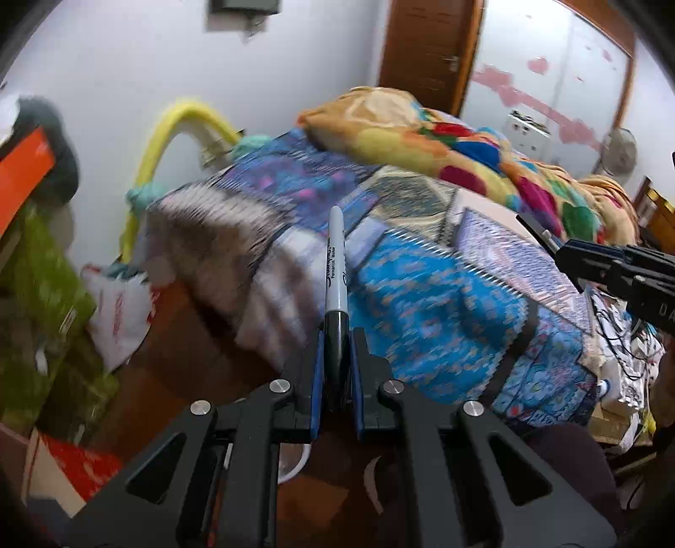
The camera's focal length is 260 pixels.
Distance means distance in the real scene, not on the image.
The distance separating the spot at (541, 330) and the spot at (515, 122) is roughly 183.1 centimeters.
The scene depth at the spot at (541, 330) is 28.6 centimeters.
Of the spot at (338, 275) and the spot at (439, 88), nearest the camera position is the spot at (338, 275).
The depth of the spot at (280, 402) is 7.1 centimeters.
